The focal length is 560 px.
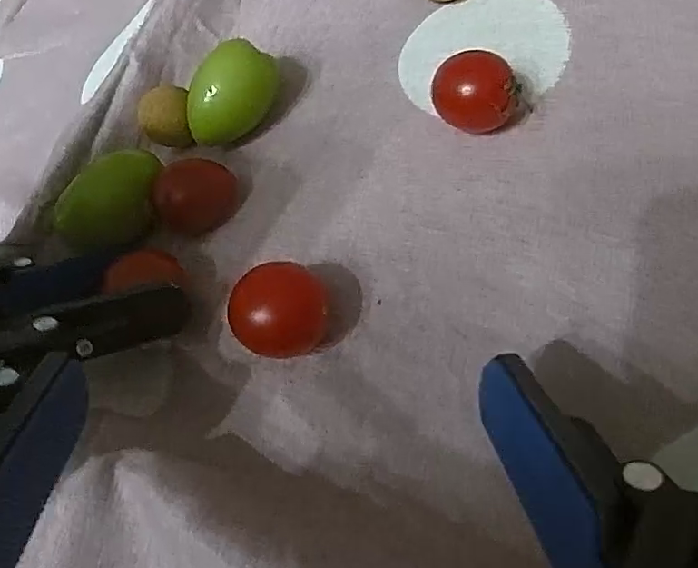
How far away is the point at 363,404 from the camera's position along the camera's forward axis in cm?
15.6

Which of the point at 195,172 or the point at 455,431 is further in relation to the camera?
the point at 195,172

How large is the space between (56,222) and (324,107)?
117 mm

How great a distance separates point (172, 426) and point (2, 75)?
32.9 centimetres

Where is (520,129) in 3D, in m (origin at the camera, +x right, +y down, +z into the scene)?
(0.058, -0.049, 0.173)

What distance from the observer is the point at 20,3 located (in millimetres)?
385

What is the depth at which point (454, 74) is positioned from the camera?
0.548 ft

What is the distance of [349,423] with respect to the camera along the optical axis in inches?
6.10

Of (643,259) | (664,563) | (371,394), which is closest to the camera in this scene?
(664,563)

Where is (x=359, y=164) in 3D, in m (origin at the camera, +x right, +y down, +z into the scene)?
(0.004, -0.042, 0.193)

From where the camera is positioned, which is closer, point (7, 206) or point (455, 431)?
point (455, 431)

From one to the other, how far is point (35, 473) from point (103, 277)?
109 mm

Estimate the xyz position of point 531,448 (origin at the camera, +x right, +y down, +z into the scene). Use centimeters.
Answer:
(3.4, 3.1, 9.7)

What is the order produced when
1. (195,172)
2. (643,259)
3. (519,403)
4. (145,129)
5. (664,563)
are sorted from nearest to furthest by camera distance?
(664,563) < (519,403) < (643,259) < (195,172) < (145,129)

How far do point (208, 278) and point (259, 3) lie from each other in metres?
0.143

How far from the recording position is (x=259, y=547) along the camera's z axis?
116 millimetres

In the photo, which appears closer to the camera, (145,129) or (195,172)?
(195,172)

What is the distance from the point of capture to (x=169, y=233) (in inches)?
8.30

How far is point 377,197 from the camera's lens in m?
0.185

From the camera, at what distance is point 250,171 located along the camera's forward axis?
21.1 cm

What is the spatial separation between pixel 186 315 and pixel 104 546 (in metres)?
0.078

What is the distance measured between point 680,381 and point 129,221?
18.9cm

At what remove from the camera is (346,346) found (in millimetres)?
166
